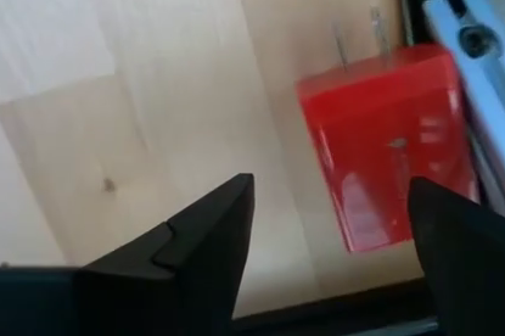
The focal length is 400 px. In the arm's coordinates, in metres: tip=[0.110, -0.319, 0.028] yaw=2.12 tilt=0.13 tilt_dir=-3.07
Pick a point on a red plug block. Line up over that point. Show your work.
Red plug block: pixel (382, 105)
Spot straight below the gripper: (325, 180)
Offset right in the image ~ 0.016 m
Offset up in the image ~ 0.022 m
Image right, in the arm's axes = (cos(yaw), sin(yaw)) = (cos(2.12), sin(2.12)) = (-0.522, 0.853)
Image up, in the arm's axes = (-sin(yaw), cos(yaw)) = (-0.853, -0.522)
Move = offset right * image right + offset up * image up = 0.016 * (-0.522, 0.853) + 0.022 * (-0.853, -0.522) = (-0.027, 0.002) m
Goal = tip + move = (0.110, -0.319) + (-0.027, 0.002) = (0.083, -0.317) m
Distance to move = sqrt((-0.027)**2 + 0.002**2) = 0.027 m
Lined up already (within 0.02 m)? 0.027 >= 0.02, so no
